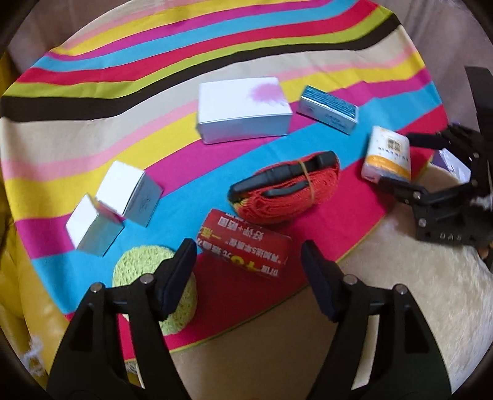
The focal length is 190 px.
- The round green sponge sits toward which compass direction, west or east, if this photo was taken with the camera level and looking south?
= east
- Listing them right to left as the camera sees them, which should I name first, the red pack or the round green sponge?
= the red pack
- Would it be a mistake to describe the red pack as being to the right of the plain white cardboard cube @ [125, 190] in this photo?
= no
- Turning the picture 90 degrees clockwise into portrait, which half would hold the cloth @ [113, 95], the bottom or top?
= top
